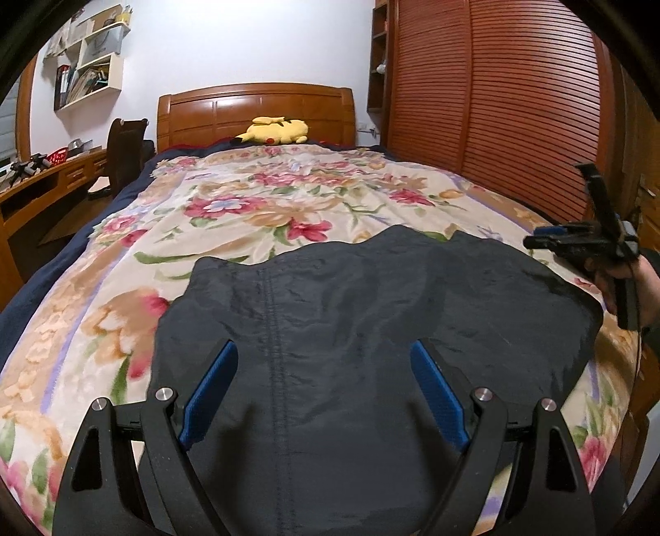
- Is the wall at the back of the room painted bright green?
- No, it's white
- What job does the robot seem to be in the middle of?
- Folding or spreading dark fabric
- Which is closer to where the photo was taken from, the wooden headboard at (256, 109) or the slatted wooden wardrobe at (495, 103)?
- Looking at the wooden headboard at (256, 109) and the slatted wooden wardrobe at (495, 103), what sits nearer the lens is the slatted wooden wardrobe.
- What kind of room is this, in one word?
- Bedroom
